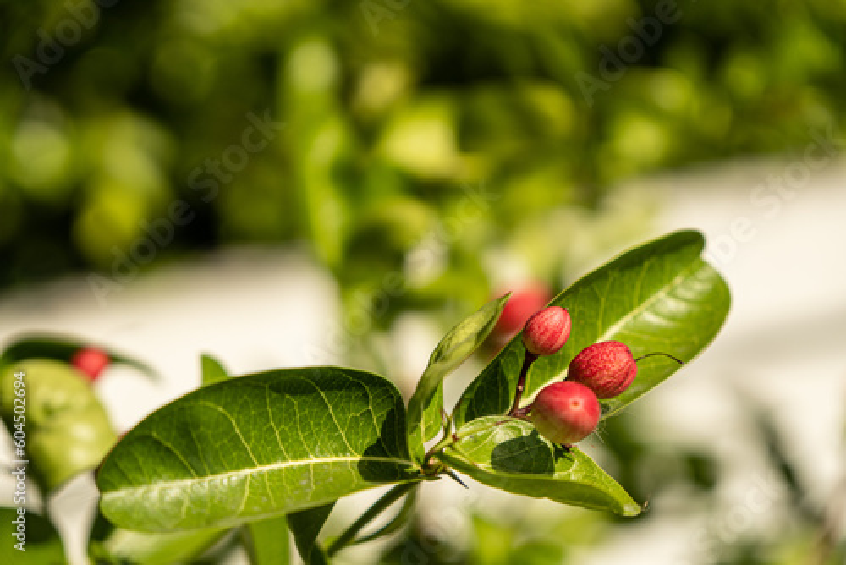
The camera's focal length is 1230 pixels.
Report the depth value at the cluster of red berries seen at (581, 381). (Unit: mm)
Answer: About 249 mm
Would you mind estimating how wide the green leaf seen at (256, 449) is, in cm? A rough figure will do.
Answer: About 3 cm
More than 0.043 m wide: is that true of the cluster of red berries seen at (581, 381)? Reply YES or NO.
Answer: NO
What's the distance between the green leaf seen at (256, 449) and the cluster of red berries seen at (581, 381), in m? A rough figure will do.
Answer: About 0.07 m
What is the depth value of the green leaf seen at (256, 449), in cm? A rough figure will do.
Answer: About 24 cm
